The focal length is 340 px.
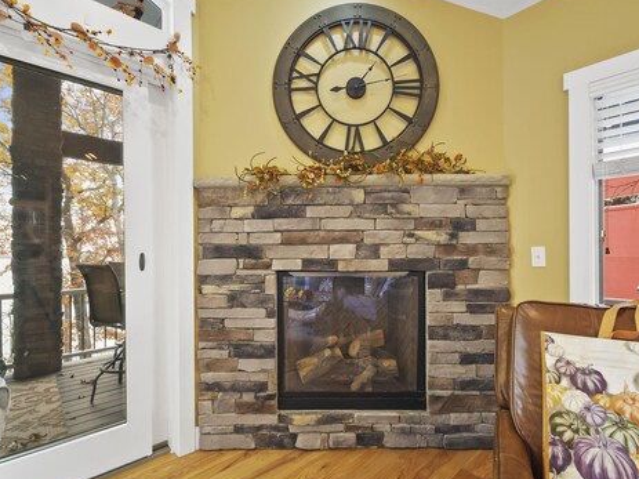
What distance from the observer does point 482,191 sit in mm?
1832

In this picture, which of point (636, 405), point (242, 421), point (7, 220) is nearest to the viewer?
point (636, 405)

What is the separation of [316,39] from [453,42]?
2.66ft

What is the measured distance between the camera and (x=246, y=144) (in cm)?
199

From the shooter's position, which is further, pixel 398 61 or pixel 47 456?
pixel 398 61

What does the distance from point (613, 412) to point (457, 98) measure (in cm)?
169

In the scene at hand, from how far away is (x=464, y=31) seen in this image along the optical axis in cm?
196

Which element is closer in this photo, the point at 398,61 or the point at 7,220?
the point at 7,220

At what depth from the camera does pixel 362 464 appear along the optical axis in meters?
1.74

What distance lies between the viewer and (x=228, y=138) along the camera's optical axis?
199cm

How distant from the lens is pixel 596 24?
5.36ft

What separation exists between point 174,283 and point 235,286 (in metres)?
0.32

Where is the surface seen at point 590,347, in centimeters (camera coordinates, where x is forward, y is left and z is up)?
(99, -84, -33)

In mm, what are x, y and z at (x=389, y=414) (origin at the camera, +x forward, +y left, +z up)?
(1879, -405, -987)

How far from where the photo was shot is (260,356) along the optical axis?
1.91 metres

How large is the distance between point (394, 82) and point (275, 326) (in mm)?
1573

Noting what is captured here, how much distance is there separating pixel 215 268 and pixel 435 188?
129 centimetres

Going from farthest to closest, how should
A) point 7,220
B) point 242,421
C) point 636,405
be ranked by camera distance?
point 242,421
point 7,220
point 636,405

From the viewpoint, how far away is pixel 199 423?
6.32 feet

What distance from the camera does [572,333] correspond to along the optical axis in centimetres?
104

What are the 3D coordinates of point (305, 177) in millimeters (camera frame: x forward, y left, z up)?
(1832, 65, 334)

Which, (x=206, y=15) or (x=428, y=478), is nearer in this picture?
(x=428, y=478)

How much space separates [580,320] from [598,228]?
0.94m
